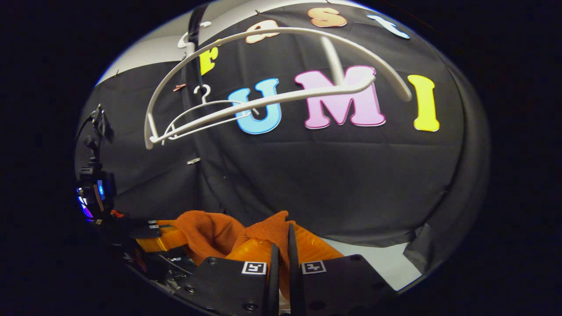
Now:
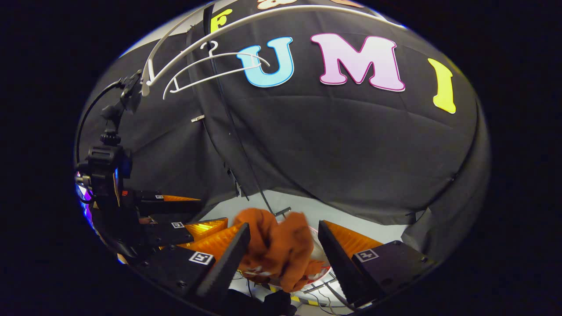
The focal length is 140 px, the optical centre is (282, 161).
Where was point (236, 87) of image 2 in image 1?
[229, 132]
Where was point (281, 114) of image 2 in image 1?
[271, 160]
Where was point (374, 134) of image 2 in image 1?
[360, 169]
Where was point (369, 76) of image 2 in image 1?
[350, 115]
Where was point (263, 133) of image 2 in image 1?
[256, 177]
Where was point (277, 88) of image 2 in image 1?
[267, 135]
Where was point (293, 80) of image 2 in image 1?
[281, 126]
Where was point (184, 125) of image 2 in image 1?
[180, 167]
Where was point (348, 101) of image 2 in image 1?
[332, 143]
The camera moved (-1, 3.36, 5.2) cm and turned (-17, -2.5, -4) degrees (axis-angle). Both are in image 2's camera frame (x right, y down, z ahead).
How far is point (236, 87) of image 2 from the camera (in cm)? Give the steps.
Same point in image 1: (229, 132)
Lens distortion: too large to triangulate
Depth ≈ 67.0 cm
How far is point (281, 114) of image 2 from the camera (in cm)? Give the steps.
Same point in image 1: (271, 160)
Lens distortion: too large to triangulate
Depth ≈ 66.4 cm
